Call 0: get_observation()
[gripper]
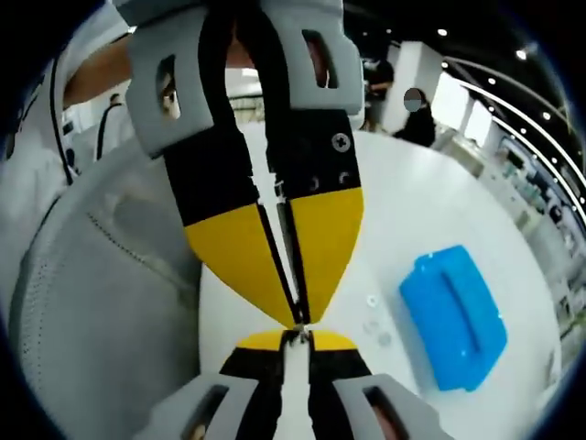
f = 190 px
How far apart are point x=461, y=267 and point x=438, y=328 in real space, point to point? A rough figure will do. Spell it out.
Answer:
One hundred twenty-two millimetres
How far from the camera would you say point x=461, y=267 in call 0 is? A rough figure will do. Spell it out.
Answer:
Two hundred four millimetres
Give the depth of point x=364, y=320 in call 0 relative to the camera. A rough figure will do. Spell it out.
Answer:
One hundred eighty-four millimetres
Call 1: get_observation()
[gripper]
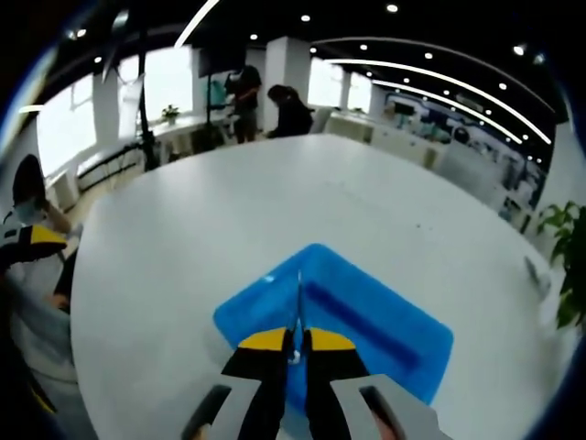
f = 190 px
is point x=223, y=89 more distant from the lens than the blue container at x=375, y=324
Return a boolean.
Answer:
True
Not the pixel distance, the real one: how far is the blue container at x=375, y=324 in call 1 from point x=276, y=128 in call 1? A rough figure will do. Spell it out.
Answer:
One thousand eight hundred seventeen millimetres
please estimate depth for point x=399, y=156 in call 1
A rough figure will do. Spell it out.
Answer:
Two thousand eighty-five millimetres
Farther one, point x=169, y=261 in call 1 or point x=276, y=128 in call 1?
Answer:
Point x=276, y=128 in call 1
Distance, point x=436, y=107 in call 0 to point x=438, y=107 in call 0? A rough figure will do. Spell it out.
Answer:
Sixty-six millimetres
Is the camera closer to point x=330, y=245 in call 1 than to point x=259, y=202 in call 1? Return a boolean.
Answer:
True
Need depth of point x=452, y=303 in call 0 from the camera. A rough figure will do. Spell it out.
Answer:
One hundred ninety-six millimetres
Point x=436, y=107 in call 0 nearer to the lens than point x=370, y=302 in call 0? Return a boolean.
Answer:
False
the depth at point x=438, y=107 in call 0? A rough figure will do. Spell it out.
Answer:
Three thousand ten millimetres
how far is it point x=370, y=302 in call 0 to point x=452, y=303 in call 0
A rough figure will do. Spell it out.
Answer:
One hundred forty-two millimetres
